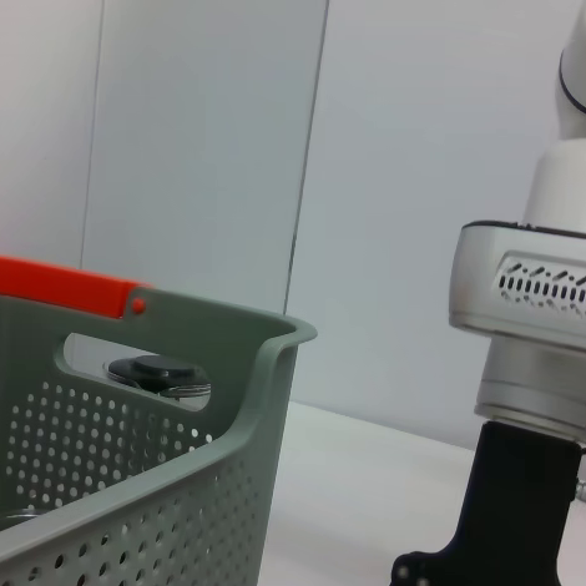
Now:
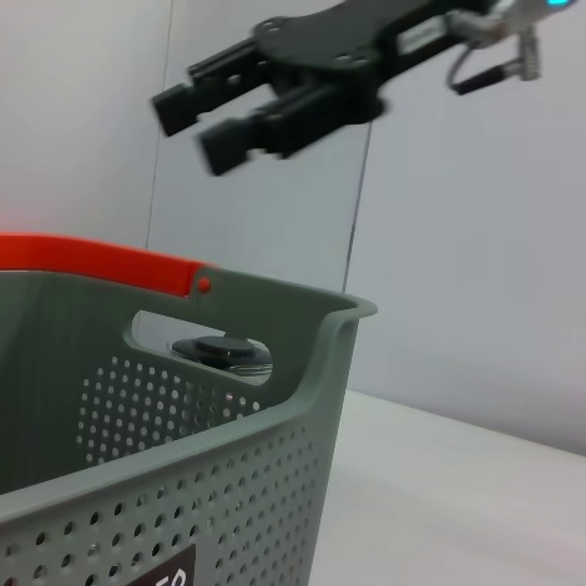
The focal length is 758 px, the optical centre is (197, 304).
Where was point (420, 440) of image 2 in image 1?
[363, 453]
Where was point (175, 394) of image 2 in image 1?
[110, 421]
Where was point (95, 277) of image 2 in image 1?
[24, 298]
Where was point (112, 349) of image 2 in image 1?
[43, 374]
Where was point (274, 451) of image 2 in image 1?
[213, 489]
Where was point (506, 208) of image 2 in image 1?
[443, 219]
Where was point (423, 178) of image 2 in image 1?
[362, 189]
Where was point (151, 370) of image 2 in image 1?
[84, 396]
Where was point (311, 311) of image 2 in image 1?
[249, 335]
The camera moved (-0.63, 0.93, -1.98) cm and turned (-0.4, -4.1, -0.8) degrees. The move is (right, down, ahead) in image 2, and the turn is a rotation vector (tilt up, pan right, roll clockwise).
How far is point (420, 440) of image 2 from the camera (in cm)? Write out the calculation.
Same point in image 1: (363, 453)
Lens distortion: small
Corrected for the turn = (363, 453) rotated by (0.4, 4.1, 0.8) degrees = (418, 453)
Parallax in y = 453 - 440 = 13 px
Pixels from centre = 453 - 304 = 149 px
Depth = (focal length * move down - pixels from centre * move ahead) / parallax = (758 * 0.93 - 149 * (-1.98)) / 13 = (704.94 - (-295.02)) / 13 = 999.96 / 13 = 76.9 cm
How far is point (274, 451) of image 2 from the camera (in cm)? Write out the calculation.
Same point in image 1: (213, 489)
Lens distortion: small
Corrected for the turn = (213, 489) rotated by (0.4, 4.1, 0.8) degrees = (265, 485)
Parallax in y = 485 - 451 = 34 px
Pixels from centre = 485 - 304 = 181 px
Depth = (focal length * move down - pixels from centre * move ahead) / parallax = (758 * 0.93 - 181 * (-1.98)) / 34 = (704.94 - (-358.38)) / 34 = 1063.32 / 34 = 31.3 cm
